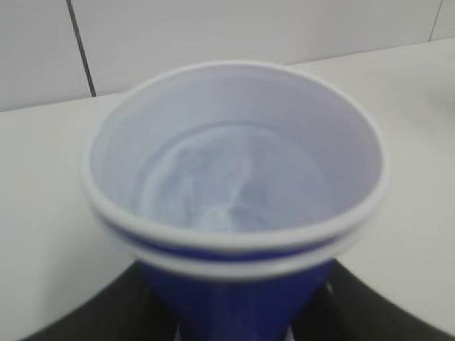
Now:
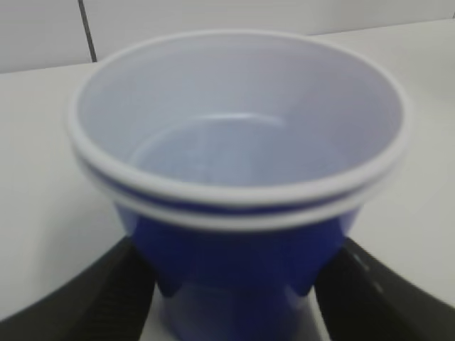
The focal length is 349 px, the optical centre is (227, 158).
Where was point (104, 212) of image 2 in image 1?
[109, 248]
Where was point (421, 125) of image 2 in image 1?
[394, 155]
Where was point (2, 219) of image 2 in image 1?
[18, 258]
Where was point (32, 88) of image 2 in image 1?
[37, 126]
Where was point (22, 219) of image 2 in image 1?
[36, 257]
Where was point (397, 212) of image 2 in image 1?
[368, 242]
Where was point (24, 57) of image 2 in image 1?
[28, 95]
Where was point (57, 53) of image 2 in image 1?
[59, 90]
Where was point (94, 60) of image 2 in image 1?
[94, 94]
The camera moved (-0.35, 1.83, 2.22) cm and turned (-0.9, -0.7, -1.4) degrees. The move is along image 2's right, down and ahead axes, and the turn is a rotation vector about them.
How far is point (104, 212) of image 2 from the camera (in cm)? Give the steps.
In image 1: (109, 248)
Lens distortion: small
Corrected for the turn = (109, 248) rotated by (0.9, 0.7, 1.4) degrees = (112, 239)
Disparity in y = 239 - 212 = 27 px
Pixels from centre = 239 - 158 = 81 px
Depth = (focal length * move down - pixels from centre * move ahead) / disparity = (349 * 1.83 - 81 * 2.22) / 27 = (638.67 - 179.82) / 27 = 458.85 / 27 = 17.0 cm
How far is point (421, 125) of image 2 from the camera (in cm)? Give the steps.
In image 1: (394, 155)
Lens distortion: small
Corrected for the turn = (394, 155) rotated by (0.9, 0.7, 1.4) degrees = (399, 154)
Disparity in y = 154 - 125 = 29 px
Pixels from centre = 154 - 158 = -4 px
Depth = (focal length * move down - pixels from centre * move ahead) / disparity = (349 * 1.83 - (-4) * 2.22) / 29 = (638.67 - (-8.88)) / 29 = 647.55 / 29 = 22.3 cm
